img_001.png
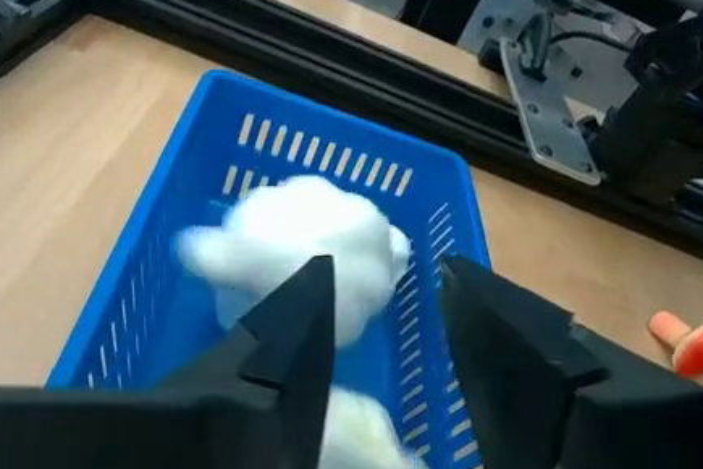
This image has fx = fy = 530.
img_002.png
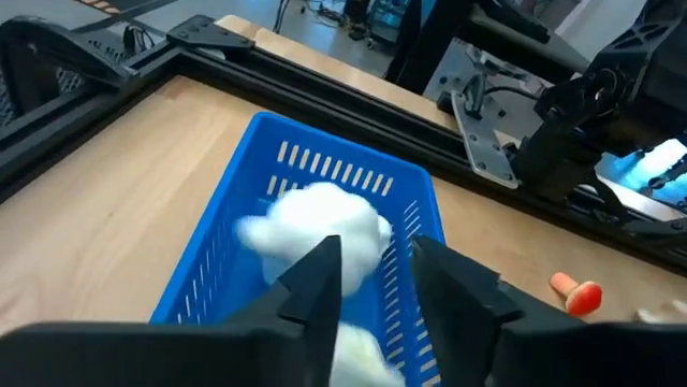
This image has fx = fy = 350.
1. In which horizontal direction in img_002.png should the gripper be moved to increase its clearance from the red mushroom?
left
